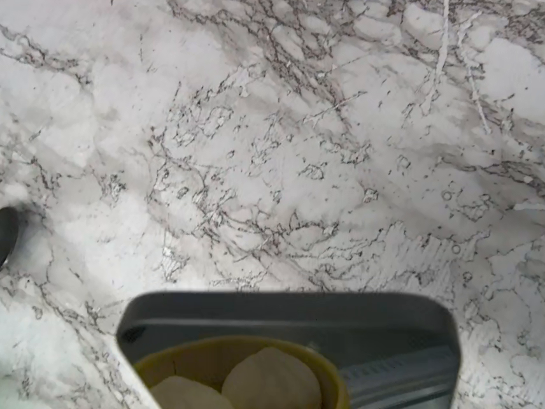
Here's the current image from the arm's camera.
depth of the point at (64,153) 12.4 in
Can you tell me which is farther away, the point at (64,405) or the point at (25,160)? the point at (25,160)
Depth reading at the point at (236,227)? 11.0 in
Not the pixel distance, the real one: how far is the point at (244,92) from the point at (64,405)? 8.9 in
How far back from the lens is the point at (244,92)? 11.8 in
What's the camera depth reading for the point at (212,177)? 11.4 in
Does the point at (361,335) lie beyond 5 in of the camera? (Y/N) N
